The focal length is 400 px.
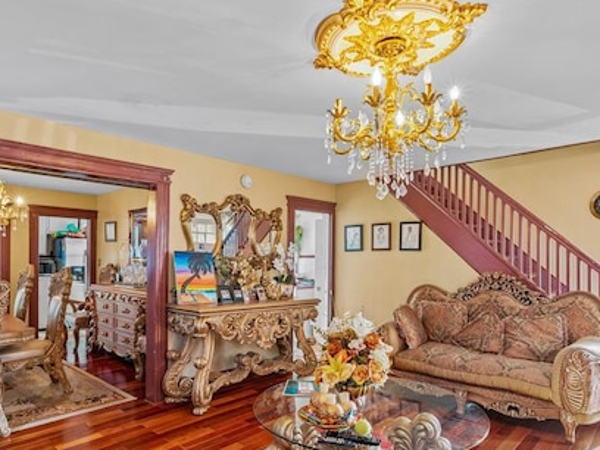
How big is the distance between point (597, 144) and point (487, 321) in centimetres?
227

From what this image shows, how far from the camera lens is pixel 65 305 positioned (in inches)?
150

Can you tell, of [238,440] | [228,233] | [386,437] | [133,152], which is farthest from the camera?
[228,233]

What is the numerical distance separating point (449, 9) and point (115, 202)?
601 cm

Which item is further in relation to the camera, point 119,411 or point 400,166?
point 119,411

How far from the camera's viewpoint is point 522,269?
4362mm

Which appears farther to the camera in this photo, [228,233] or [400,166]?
[228,233]

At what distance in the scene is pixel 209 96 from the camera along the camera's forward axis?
266 centimetres

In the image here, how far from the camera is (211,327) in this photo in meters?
3.49

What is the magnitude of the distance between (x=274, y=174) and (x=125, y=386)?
2.85 metres

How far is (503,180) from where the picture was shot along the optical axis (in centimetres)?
507

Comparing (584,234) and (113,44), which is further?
(584,234)

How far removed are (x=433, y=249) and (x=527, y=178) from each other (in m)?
1.34

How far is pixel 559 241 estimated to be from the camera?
13.2ft

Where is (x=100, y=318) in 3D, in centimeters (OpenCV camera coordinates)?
(-264, 125, 520)

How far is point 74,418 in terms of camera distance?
3155mm

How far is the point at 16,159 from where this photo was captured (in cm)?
289

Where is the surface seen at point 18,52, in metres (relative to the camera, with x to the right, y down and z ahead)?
(-1.44, -0.87, 2.10)

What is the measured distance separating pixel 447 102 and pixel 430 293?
2234 mm

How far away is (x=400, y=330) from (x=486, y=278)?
3.37 feet

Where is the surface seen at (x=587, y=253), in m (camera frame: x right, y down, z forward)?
(3.10, 0.33, 4.43)

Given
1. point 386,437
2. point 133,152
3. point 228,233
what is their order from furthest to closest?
point 228,233 → point 133,152 → point 386,437

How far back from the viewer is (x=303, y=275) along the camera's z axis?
6422mm
